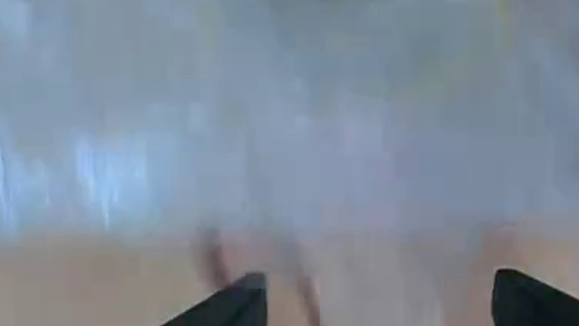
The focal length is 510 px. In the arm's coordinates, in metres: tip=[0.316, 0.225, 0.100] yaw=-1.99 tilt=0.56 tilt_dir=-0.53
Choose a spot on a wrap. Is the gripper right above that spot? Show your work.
Wrap: at (312, 100)
Going straight down, the gripper lands at: (350, 302)
Gap right in the image ≈ -0.018 m
Gap up in the image ≈ 0.094 m
Image right, in the arm's axes = (cos(yaw), sin(yaw)) = (cos(-1.99), sin(-1.99)) = (-0.407, -0.913)
Image up, in the arm's axes = (-sin(yaw), cos(yaw)) = (0.913, -0.407)
Move = gap right × image right + gap up × image up = -0.018 × (-0.407, -0.913) + 0.094 × (0.913, -0.407) = (0.093, -0.022) m
New position = tip + move = (0.316, 0.225) + (0.093, -0.022) = (0.409, 0.203) m
Length of the move = √(0.093² + (-0.022)²) = 0.096 m
Lined up (within 0.02 m)? 0.096 ≥ 0.02, so no
